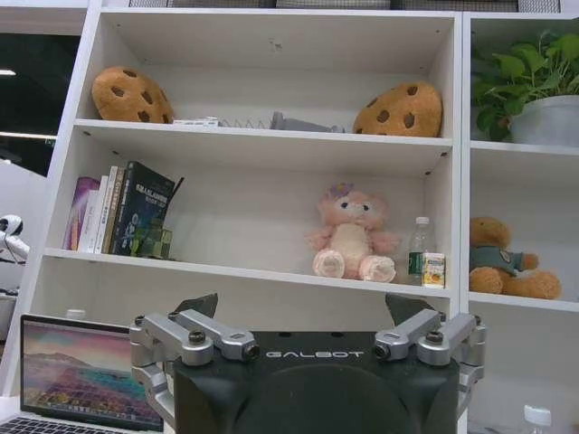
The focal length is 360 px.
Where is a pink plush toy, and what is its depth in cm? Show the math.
Location: (350, 246)
Edges: (322, 228), (394, 235)
Span in the image = sqrt((394 - 322)^2 + (235 - 228)^2) = 72 px
True span: about 18.5 cm
Depth = focal length * true span / span in the image = 360 * 18.5 / 72 = 92.5 cm
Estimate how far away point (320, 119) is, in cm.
111.8
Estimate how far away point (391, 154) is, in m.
0.89
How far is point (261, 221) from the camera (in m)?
1.07
